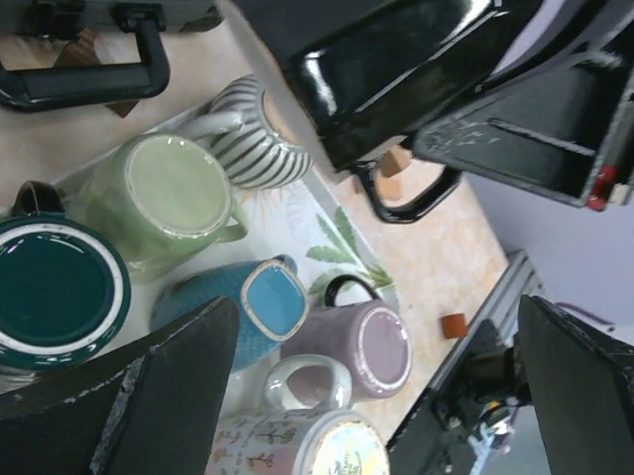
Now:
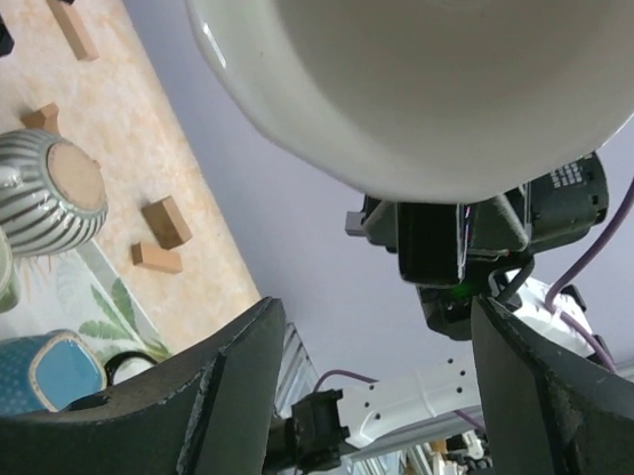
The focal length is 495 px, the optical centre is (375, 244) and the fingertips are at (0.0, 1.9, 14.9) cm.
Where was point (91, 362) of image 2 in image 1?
[295, 286]
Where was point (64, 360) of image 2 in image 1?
[270, 284]
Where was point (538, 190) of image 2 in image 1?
out of view
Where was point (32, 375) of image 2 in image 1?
[244, 296]
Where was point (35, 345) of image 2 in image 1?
[249, 270]
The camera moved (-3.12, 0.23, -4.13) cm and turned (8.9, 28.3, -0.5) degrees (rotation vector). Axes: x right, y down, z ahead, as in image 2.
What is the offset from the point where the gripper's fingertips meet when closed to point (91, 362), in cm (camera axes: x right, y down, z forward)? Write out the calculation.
Same point in image 1: (295, 286)
Lens distortion: small
Without the rotation = (295, 286) rotated by (-8.9, -28.3, 0.5) degrees = (-14, 385)
Disparity in x = -14 - 91 = -105 px
Pixels from centre = -14 - 375 = -389 px
Depth = (focal length * move right - pixels from centre * move ahead) / disparity = (495 * (-3.12) - (-389) * (-4.13)) / (-105) = (-1544.4 - 1606.57) / (-105) = -3150.97 / (-105) = 30.0 cm
Right of the camera ~ -17.4 cm
Down from the camera ~ 7.2 cm
From the fingertips = (right, down, depth) - fingertips = (-17.4, 7.2, 30.0) - (0.0, 1.9, 14.9) = (-17.4, 5.3, 15.1) cm
Between the fingers? no
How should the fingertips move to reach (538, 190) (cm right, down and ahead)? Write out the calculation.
Same point in image 1: out of view, so can't triangulate
Depth ~ 28.8 cm
Right of the camera = (x - centre x) * depth / focal length = (538 - 375) * 28.8 / 495 = 9.5 cm
Down from the camera = (y - centre y) * depth / focal length = (190 - 244) * 28.8 / 495 = -3.1 cm
From the fingertips = (right, down, depth) - fingertips = (9.5, -3.1, 28.8) - (0.0, 1.9, 14.9) = (9.5, -5.0, 13.9) cm
Between the fingers? no
